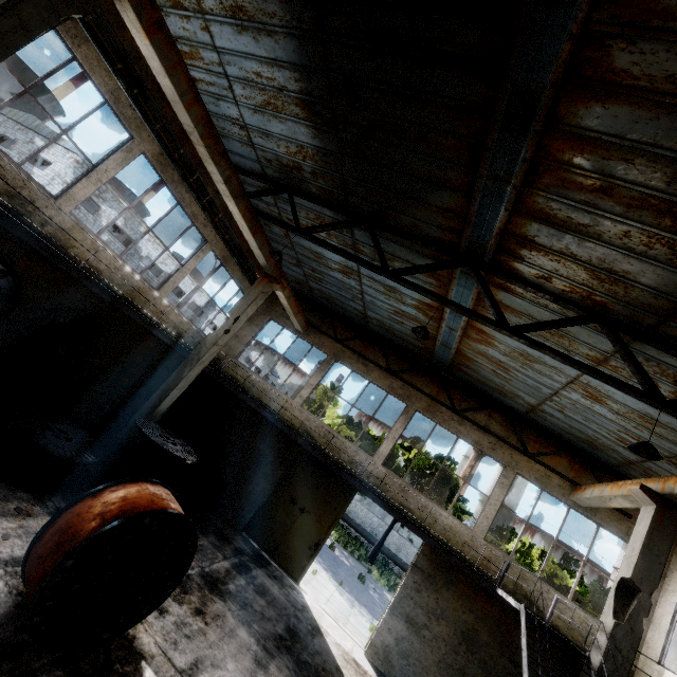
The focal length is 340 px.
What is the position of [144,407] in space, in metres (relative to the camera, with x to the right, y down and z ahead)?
(-6.03, 2.15, 10.51)

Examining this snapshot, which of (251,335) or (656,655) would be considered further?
(251,335)

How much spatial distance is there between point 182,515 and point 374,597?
18428 mm

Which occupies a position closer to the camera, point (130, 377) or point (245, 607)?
point (245, 607)

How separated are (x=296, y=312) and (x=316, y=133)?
25.2 feet

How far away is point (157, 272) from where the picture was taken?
5441 centimetres

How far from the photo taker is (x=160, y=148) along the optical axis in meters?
9.81

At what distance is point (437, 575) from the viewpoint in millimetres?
11195

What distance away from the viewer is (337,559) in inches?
816

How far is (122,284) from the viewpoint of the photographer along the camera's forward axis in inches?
427

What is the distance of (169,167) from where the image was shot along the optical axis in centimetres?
1030

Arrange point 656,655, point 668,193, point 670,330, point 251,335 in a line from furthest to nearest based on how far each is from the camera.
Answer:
point 251,335
point 656,655
point 670,330
point 668,193

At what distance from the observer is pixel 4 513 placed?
19.6 feet

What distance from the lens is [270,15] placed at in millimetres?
6164

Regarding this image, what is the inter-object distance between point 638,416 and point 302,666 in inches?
408

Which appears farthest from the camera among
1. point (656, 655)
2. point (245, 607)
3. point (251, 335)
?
point (251, 335)

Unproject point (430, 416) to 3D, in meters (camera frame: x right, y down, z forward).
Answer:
(3.64, 3.10, 13.48)

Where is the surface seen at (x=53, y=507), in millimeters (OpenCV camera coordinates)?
(-5862, 3470, 6961)

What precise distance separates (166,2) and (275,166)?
3860 mm

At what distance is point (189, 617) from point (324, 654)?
4417 mm

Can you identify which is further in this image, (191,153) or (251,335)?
(251,335)

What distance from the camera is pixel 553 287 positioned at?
726 centimetres

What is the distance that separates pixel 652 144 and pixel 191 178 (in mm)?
11296
